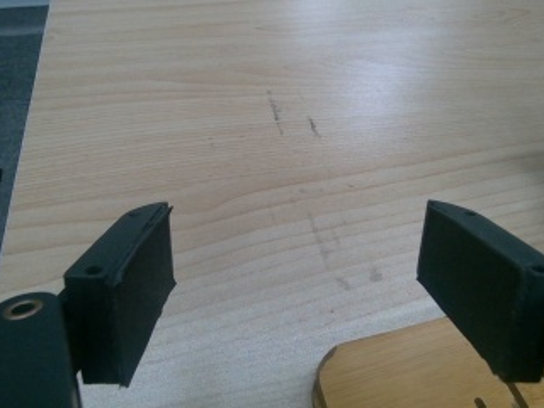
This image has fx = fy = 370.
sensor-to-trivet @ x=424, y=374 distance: 0.135 m.
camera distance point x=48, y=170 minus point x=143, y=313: 0.116 m.
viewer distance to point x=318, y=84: 0.255 m.
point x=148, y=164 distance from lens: 0.202 m.
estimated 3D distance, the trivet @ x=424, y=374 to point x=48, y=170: 0.202 m.
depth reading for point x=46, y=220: 0.176 m.
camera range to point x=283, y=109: 0.237 m.
